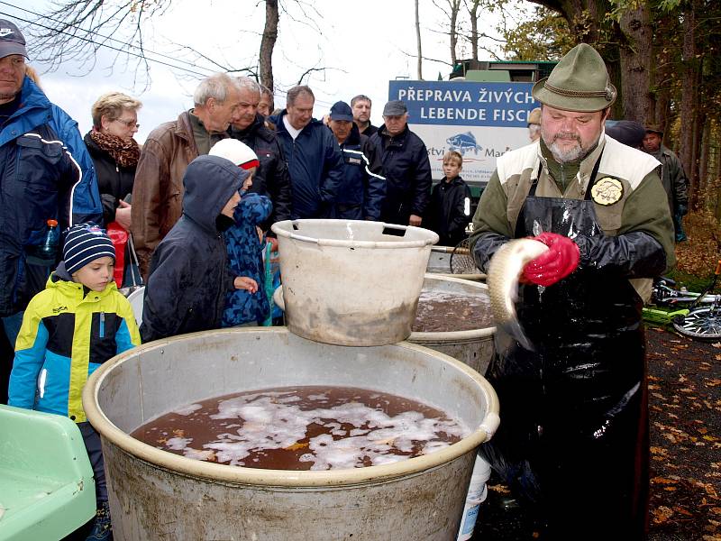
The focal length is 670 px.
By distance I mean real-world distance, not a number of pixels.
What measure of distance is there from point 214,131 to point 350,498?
318cm

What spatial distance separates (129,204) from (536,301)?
3298mm

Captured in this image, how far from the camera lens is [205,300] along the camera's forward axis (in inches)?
133

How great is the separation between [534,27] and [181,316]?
20706mm

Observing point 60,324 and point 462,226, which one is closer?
point 60,324

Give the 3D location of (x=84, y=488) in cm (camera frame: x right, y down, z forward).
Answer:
(-89, 71, 217)

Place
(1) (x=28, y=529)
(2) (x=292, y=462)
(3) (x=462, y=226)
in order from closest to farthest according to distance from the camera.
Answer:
(1) (x=28, y=529) < (2) (x=292, y=462) < (3) (x=462, y=226)

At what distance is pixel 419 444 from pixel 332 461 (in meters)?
0.40

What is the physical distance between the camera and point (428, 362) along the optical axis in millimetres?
3205

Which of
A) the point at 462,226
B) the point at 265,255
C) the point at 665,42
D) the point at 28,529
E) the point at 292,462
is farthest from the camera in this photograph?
the point at 665,42

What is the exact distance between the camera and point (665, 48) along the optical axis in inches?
756

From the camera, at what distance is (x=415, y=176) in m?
8.02

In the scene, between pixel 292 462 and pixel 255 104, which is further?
pixel 255 104

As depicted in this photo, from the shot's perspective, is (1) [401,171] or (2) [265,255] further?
(1) [401,171]

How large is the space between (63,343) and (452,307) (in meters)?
2.68

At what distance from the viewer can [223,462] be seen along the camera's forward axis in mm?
2643

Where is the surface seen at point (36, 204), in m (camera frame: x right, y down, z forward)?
(-1.70, -0.35, 3.50)

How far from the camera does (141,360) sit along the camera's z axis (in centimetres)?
290

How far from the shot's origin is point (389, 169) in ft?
26.1

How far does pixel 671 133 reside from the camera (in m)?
30.8

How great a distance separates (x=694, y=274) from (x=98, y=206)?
11.8 m

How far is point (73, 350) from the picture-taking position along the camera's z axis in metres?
3.08

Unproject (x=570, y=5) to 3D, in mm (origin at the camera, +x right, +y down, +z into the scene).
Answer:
(4818, -6083, 15391)
